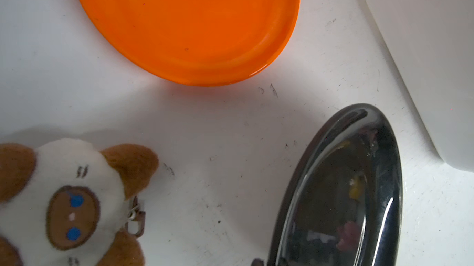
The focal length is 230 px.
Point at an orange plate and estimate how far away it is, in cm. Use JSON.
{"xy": [191, 1], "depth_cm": 16.6}
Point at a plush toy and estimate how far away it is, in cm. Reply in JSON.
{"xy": [34, 213], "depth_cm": 11.5}
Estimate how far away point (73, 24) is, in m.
0.15
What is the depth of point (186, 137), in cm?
16.9
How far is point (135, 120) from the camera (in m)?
0.16
